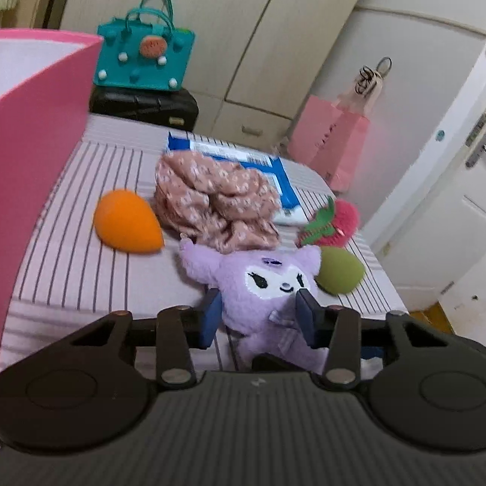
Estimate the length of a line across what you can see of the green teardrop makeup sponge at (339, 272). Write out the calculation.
Real size: about 4.1 cm
Opposite edges: (336, 294), (344, 249)
Apparent size = sqrt((344 - 336)^2 + (294 - 249)^2) = 46 px
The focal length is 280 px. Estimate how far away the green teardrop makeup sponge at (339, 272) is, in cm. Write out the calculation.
Depth = focal length * real size / apparent size = 280 * 4.1 / 46 = 25.0 cm
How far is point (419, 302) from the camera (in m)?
1.348
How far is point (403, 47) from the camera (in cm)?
70.5
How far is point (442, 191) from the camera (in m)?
0.747
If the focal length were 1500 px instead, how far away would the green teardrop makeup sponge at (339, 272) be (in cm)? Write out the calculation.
Depth = focal length * real size / apparent size = 1500 * 4.1 / 46 = 133.7 cm
